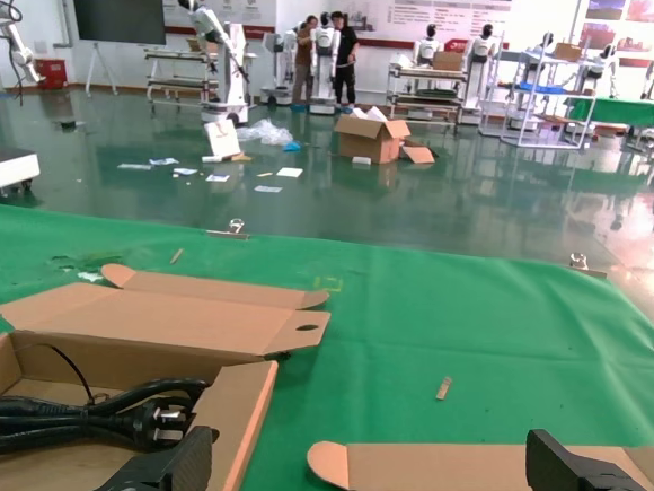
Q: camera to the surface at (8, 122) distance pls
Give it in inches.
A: 180.0 in or so.
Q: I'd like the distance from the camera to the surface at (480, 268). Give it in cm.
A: I'd estimate 68.6 cm.
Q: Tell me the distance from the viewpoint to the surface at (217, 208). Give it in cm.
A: Maybe 300.2 cm.
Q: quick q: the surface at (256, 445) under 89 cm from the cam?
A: yes
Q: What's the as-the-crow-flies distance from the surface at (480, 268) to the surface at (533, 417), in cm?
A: Just about 31.1 cm.
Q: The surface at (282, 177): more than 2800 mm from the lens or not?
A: yes
